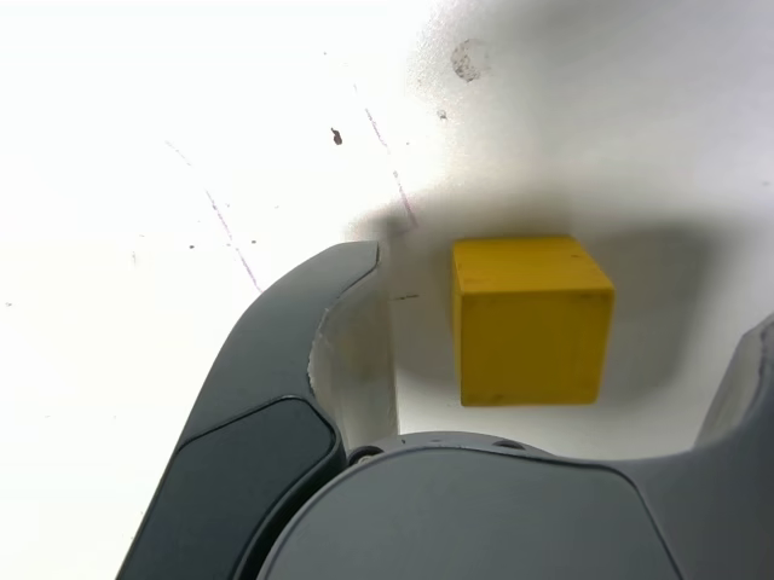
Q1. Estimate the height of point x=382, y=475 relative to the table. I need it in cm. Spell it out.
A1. Ten centimetres.

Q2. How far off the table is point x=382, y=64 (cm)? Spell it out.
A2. Zero centimetres.

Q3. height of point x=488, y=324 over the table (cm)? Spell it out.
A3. Four centimetres.

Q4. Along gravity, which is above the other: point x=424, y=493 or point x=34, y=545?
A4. Point x=424, y=493.

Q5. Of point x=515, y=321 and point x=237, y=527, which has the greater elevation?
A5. Point x=237, y=527.

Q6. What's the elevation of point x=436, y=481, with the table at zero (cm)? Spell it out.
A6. Ten centimetres.

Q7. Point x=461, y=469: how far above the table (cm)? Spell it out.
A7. Ten centimetres.

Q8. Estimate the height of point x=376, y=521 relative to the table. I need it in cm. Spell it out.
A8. Eleven centimetres.

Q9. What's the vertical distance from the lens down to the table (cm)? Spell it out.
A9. Fourteen centimetres.

